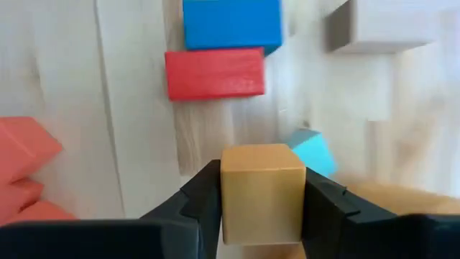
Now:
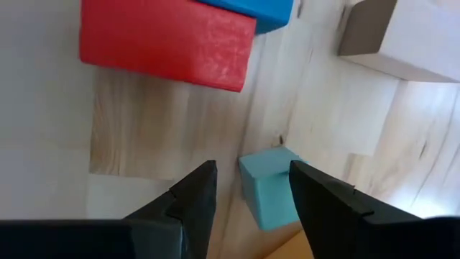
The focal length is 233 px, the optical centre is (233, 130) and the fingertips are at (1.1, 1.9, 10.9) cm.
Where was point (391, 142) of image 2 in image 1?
[402, 105]
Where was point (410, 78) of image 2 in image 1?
[395, 51]
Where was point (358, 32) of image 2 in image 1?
[337, 32]
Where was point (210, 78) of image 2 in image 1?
[243, 89]
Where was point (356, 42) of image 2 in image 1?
[335, 39]
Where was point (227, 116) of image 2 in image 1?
[262, 114]
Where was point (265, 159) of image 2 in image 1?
[296, 138]
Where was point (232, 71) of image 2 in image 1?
[255, 82]
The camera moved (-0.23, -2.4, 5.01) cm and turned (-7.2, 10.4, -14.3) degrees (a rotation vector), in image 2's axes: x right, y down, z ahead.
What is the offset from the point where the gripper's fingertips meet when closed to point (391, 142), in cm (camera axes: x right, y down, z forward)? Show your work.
Match in image 1: (402, 105)
Lens distortion: small
With the camera's turn undone = (402, 105) rotated by (7.2, -10.4, 14.3) degrees = (350, 113)
Disparity in x = 350 - 391 = -41 px
Pixels from centre = 350 - 233 = 117 px
Depth = (focal length * move right - pixels from centre * move ahead) / disparity = (233 * (-0.23) - 117 * 5.01) / (-41) = (-53.59 - 586.17) / (-41) = -639.76 / (-41) = 15.6 cm
Right of the camera = (x - centre x) * depth / focal length = (391 - 233) * 15.6 / 233 = 10.6 cm
Down from the camera = (y - centre y) * depth / focal length = (142 - 130) * 15.6 / 233 = 0.8 cm
Offset = (right, down, depth) - fingertips = (10.6, 0.8, 15.6) - (1.1, 1.9, 10.9) = (9.5, -1.1, 4.7) cm
If I closed now, would that point be between the fingertips? no
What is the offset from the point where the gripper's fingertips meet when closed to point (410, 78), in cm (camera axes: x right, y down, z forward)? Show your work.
Match in image 1: (395, 51)
Lens distortion: small
With the camera's turn undone = (395, 51) rotated by (7.2, -10.4, 14.3) degrees = (360, 63)
Disparity in x = 360 - 410 = -50 px
Pixels from centre = 360 - 233 = 127 px
Depth = (focal length * move right - pixels from centre * move ahead) / disparity = (233 * (-0.23) - 127 * 5.01) / (-50) = (-53.59 - 636.27) / (-50) = -689.86 / (-50) = 13.8 cm
Right of the camera = (x - centre x) * depth / focal length = (410 - 233) * 13.8 / 233 = 10.5 cm
Down from the camera = (y - centre y) * depth / focal length = (78 - 130) * 13.8 / 233 = -3.1 cm
Offset = (right, down, depth) - fingertips = (10.5, -3.1, 13.8) - (1.1, 1.9, 10.9) = (9.4, -5.0, 2.9) cm
If I closed now, would that point be between the fingertips? no
